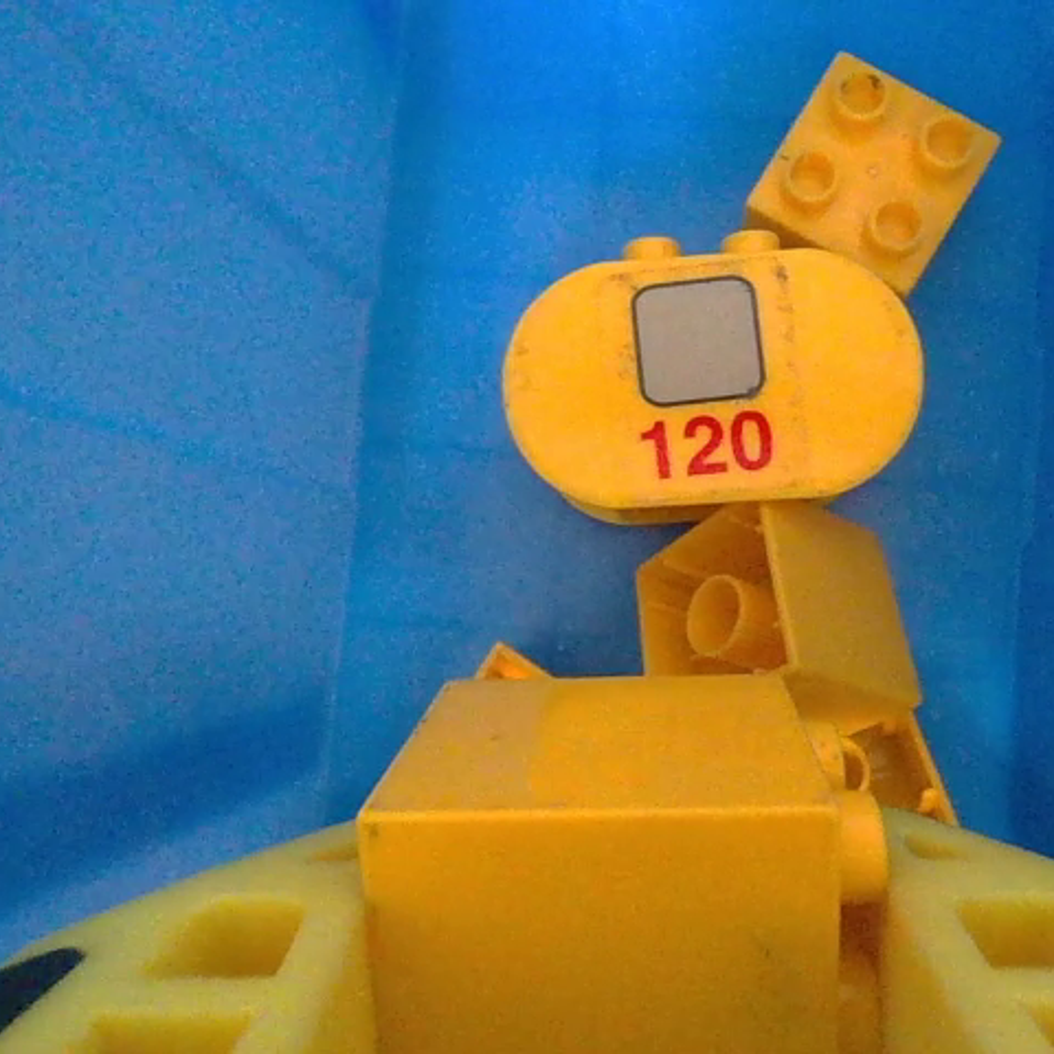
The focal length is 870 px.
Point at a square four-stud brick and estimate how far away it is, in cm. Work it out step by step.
Location: (872, 172)
Edges: (790, 131), (953, 223)
Apparent span = sqrt((953 - 790)^2 + (223 - 131)^2) = 187 px
Physical span: about 3.1 cm
Distance from the camera = focal length * physical span / apparent span = 870 * 3.1 / 187 = 14.4 cm
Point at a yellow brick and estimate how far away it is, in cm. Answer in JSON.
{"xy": [593, 846], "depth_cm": 6.8}
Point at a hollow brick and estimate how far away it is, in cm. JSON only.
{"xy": [780, 604], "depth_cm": 12.2}
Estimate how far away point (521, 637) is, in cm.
16.2
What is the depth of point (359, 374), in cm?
16.4
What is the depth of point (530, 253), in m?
0.168
